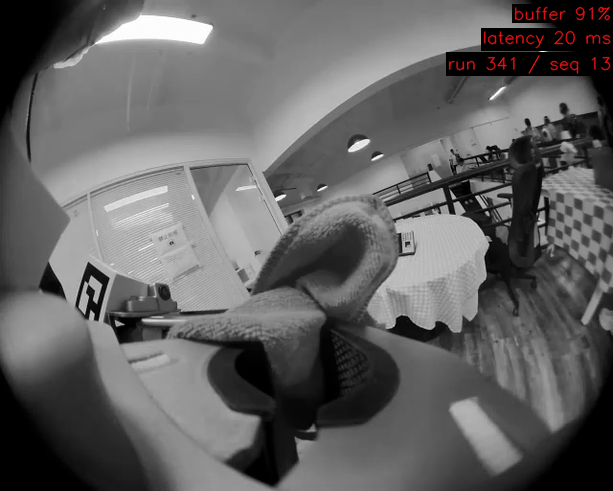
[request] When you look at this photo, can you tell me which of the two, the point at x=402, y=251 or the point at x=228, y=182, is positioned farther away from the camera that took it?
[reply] the point at x=228, y=182
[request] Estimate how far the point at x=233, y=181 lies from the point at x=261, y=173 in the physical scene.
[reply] 52cm
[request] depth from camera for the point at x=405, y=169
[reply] 602cm
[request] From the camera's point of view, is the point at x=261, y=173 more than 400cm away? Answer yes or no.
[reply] no
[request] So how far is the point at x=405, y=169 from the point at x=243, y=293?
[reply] 846cm
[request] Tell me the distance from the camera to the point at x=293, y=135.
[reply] 185cm
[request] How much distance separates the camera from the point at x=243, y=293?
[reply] 172cm
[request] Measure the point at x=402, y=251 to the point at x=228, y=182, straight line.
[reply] 242cm
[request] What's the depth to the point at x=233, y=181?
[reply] 212cm
